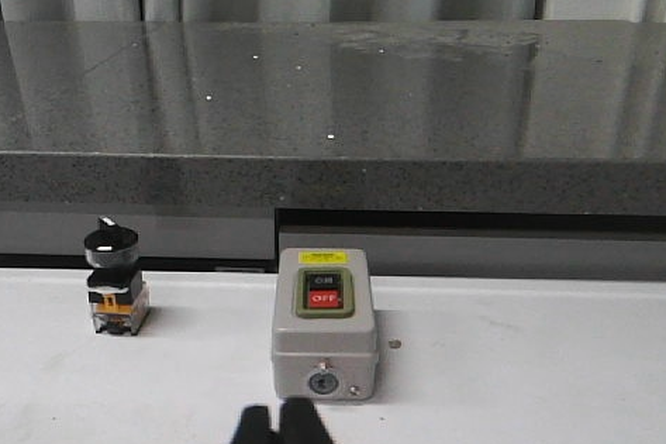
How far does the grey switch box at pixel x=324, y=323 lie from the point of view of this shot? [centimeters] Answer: Its depth is about 38.3 cm.
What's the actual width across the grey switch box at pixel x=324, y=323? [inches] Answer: Around 2.2 in across.
